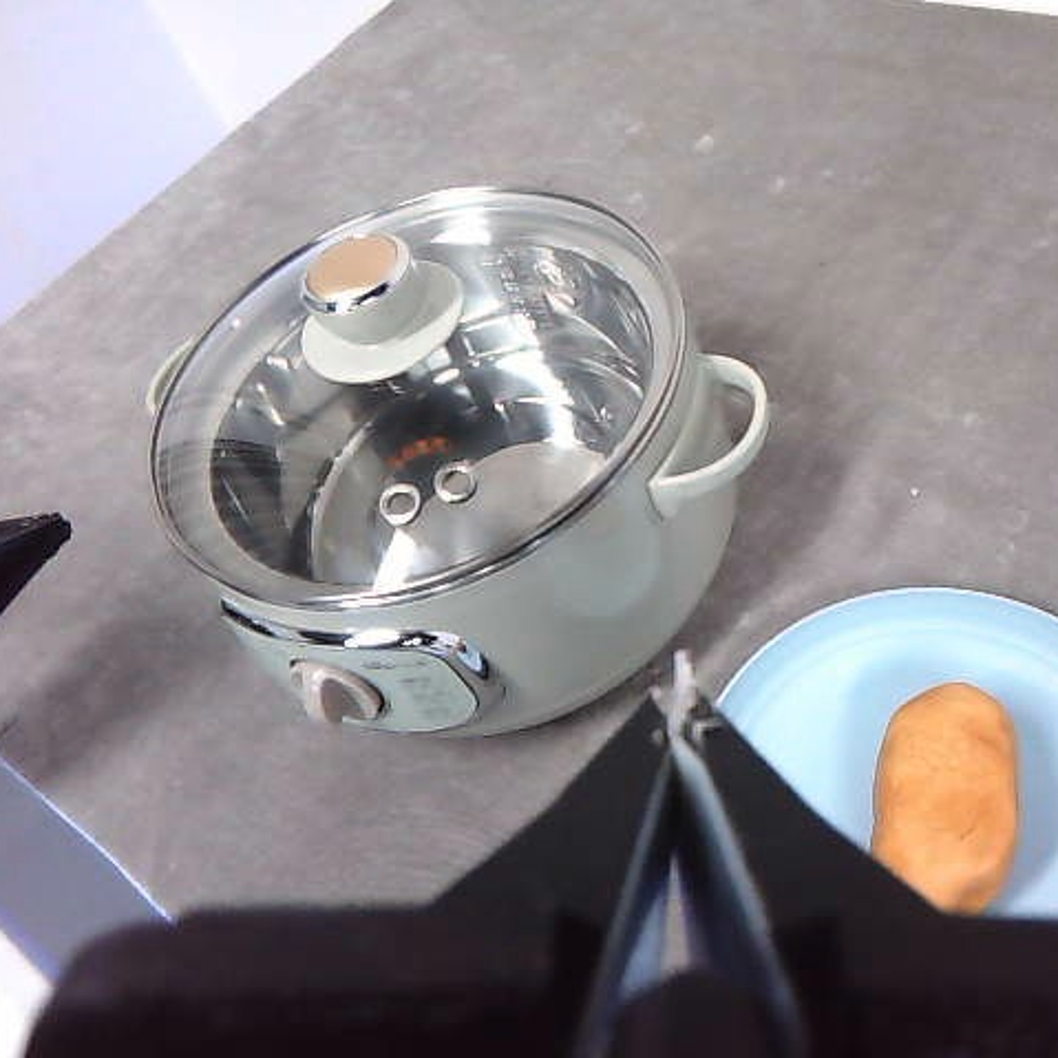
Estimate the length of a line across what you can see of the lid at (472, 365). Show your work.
True span ≈ 23.6 cm
Edges: (172, 537), (659, 259)
Apparent span = √((659 - 172)² + (537 - 259)²) = 561 px
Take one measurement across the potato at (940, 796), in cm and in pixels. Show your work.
True span ≈ 4.9 cm
Edges: (875, 794), (1016, 800)
Apparent span = √((1016 - 875)² + (800 - 794)²) = 141 px
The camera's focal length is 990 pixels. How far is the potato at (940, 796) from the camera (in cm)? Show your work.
Depth = focal length · true span / apparent span = 990 · 4.9 / 141 = 34.4 cm
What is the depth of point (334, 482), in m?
0.510
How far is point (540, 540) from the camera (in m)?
0.367
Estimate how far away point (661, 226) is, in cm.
67.1
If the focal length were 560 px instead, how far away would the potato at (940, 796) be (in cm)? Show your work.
Depth = focal length · true span / apparent span = 560 · 4.9 / 141 = 19.5 cm
